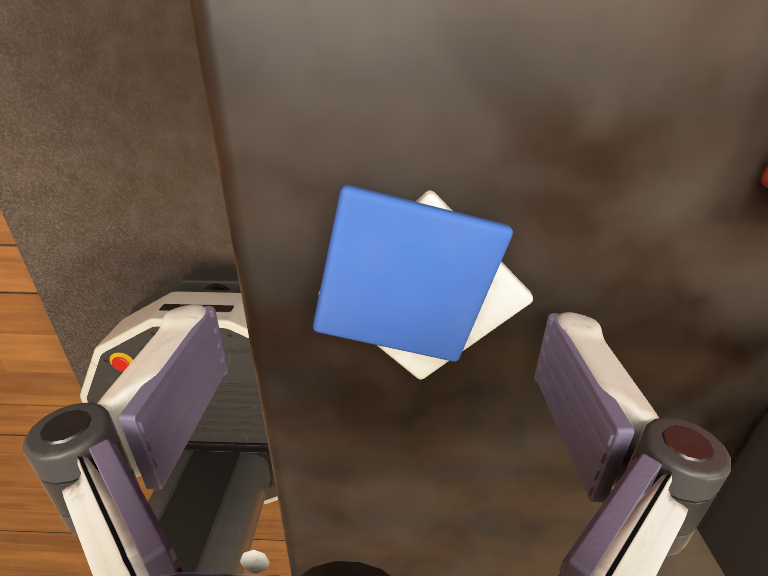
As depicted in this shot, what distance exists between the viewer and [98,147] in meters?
0.91

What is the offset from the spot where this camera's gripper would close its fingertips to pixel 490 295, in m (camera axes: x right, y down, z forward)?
(0.035, -0.014, 0.005)

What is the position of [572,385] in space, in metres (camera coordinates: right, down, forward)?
(0.048, 0.025, 0.112)

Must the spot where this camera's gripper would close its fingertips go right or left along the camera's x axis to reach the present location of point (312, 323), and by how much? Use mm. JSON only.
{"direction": "left", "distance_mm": 24}

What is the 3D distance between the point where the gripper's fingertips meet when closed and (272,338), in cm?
4.5

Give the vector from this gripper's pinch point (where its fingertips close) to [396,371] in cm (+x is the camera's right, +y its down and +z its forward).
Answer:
(0.6, 1.5, 2.9)

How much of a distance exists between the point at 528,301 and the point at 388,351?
49mm

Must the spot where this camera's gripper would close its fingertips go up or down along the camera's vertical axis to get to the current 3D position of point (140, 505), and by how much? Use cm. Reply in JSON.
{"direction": "down", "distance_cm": 2.1}

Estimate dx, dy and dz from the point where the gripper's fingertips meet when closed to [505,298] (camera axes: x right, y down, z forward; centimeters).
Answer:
(3.9, -1.3, 0.5)

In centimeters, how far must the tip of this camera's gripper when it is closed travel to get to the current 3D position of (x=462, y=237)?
4.0

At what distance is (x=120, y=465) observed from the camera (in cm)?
8.2

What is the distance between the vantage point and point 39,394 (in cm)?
128.2

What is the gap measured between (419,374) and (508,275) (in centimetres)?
4.8

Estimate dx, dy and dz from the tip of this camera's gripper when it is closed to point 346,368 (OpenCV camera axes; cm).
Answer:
(-1.3, 1.4, 2.9)

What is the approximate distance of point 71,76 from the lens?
0.85 metres

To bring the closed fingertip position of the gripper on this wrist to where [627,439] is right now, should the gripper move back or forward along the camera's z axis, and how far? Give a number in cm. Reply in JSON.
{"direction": "back", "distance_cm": 4.4}

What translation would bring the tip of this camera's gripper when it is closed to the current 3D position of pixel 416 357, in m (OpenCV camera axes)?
(0.012, 0.008, 0.018)

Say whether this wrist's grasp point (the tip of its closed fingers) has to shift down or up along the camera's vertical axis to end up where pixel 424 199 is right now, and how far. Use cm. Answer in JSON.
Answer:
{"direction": "up", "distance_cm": 4.1}

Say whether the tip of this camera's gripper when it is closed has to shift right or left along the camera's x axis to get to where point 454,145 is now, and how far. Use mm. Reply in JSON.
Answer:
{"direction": "right", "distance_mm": 21}
